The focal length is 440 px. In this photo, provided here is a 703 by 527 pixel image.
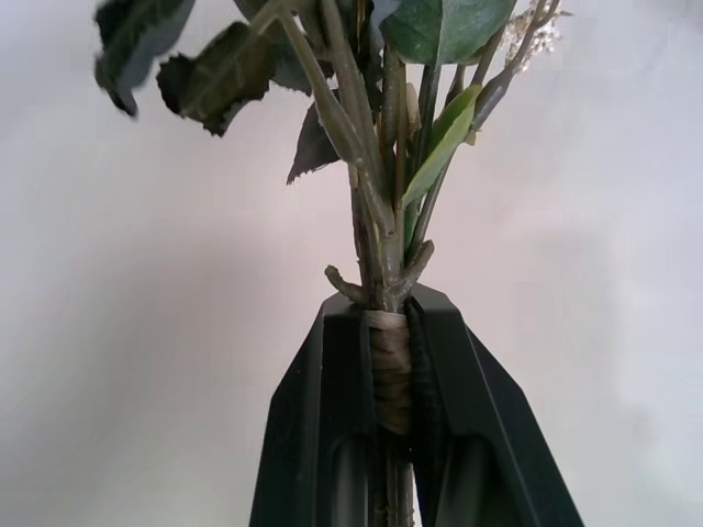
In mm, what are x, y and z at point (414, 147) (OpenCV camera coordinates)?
(13, -20, 78)

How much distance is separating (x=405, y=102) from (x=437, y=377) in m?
0.047

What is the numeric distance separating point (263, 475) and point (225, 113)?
0.062 metres

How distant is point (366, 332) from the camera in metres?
0.073

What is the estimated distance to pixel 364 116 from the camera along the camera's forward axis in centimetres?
7.4

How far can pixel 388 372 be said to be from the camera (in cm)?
7.3

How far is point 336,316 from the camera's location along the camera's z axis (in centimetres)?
7.6

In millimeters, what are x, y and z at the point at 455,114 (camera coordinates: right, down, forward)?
(20, -26, 77)

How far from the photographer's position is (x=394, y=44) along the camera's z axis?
74mm

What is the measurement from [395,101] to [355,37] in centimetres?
1.3

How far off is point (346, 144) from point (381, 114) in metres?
0.011

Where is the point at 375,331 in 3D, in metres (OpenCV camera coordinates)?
(0.005, 0.012, 0.076)

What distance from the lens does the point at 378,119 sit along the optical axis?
3.07 inches

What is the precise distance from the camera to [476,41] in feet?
0.253

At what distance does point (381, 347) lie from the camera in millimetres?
75

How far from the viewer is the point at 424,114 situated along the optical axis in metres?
0.077

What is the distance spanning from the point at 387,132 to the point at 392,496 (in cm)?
6.4

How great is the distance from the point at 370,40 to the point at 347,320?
49 mm
